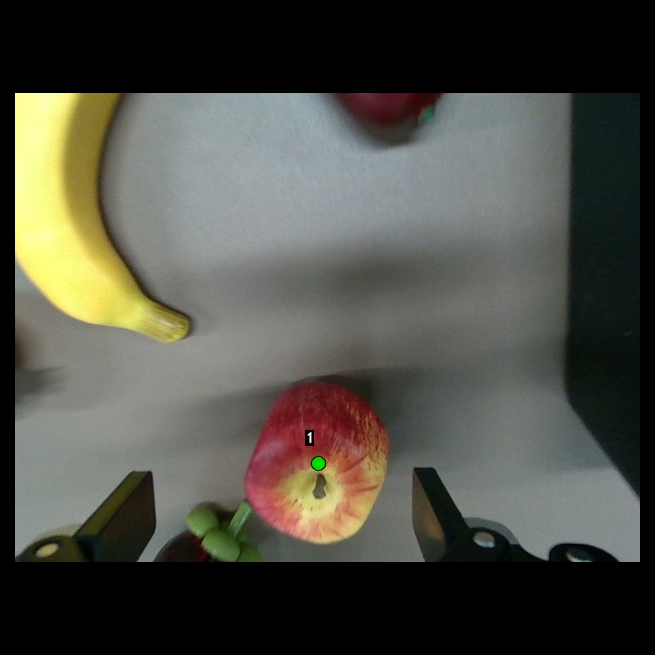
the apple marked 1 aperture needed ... 6 cm.
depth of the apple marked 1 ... 19 cm.
